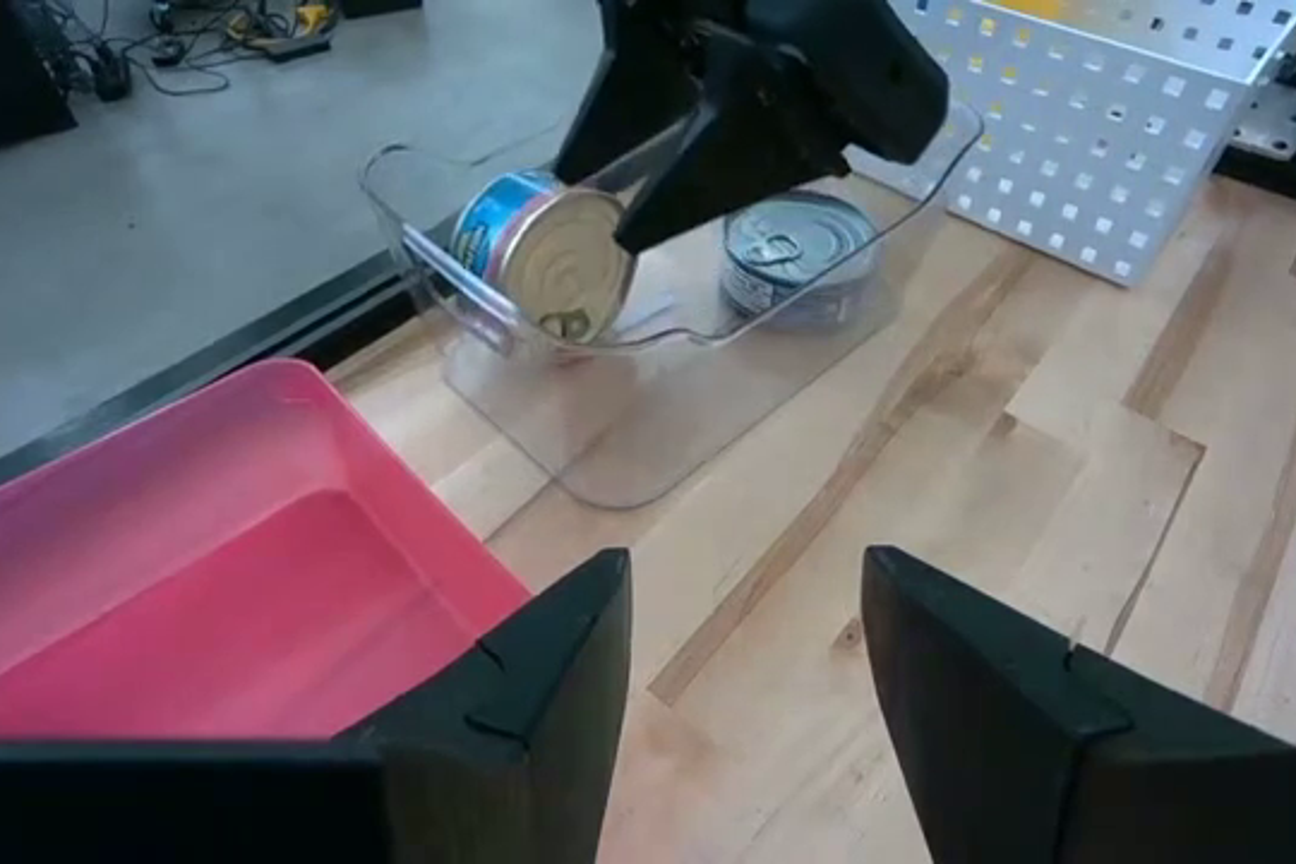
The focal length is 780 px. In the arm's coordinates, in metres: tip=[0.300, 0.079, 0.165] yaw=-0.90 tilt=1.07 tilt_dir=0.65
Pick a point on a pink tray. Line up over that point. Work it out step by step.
Pink tray: at (212, 584)
Going straight down, the gripper lands: below the image
Offset right in the image ≈ -0.191 m
Offset up in the image ≈ 0.100 m
Image right, in the arm's axes = (cos(yaw), sin(yaw)) = (cos(-0.90), sin(-0.90)) = (0.622, -0.783)
Image up, in the arm's axes = (-sin(yaw), cos(yaw)) = (0.783, 0.622)
Move = offset right × image right + offset up × image up = -0.191 × (0.622, -0.783) + 0.100 × (0.783, 0.622) = (-0.041, 0.212) m
Target = tip + move = (0.300, 0.079) + (-0.041, 0.212) = (0.259, 0.291) m
Distance to move = √((-0.041)² + 0.212²) = 0.216 m
Already lined up (within 0.02 m)? 0.216 ≥ 0.02, so no
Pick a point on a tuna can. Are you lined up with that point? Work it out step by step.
Tuna can: at (805, 229)
Going straight down, the gripper lands: below the image
Offset right in the image ≈ 0.061 m
Offset up in the image ≈ 0.302 m
Image right, in the arm's axes = (cos(yaw), sin(yaw)) = (cos(-0.90), sin(-0.90)) = (0.622, -0.783)
Image up, in the arm's axes = (-sin(yaw), cos(yaw)) = (0.783, 0.622)
Move = offset right × image right + offset up × image up = 0.061 × (0.622, -0.783) + 0.302 × (0.783, 0.622) = (0.274, 0.140) m
Target = tip + move = (0.300, 0.079) + (0.274, 0.140) = (0.574, 0.219) m
Distance to move = √(0.274² + 0.140²) = 0.308 m
Lined up (within 0.02 m)? 0.308 ≥ 0.02, so no
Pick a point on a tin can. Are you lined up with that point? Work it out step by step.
Tin can: at (534, 241)
Going straight down, the gripper lands: below the image
Offset right in the image ≈ -0.063 m
Offset up in the image ≈ 0.192 m
Image right, in the arm's axes = (cos(yaw), sin(yaw)) = (cos(-0.90), sin(-0.90)) = (0.622, -0.783)
Image up, in the arm's axes = (-sin(yaw), cos(yaw)) = (0.783, 0.622)
Move = offset right × image right + offset up × image up = -0.063 × (0.622, -0.783) + 0.192 × (0.783, 0.622) = (0.111, 0.169) m
Target = tip + move = (0.300, 0.079) + (0.111, 0.169) = (0.411, 0.248) m
Distance to move = √(0.111² + 0.169²) = 0.202 m
Lined up (within 0.02 m)? 0.202 ≥ 0.02, so no
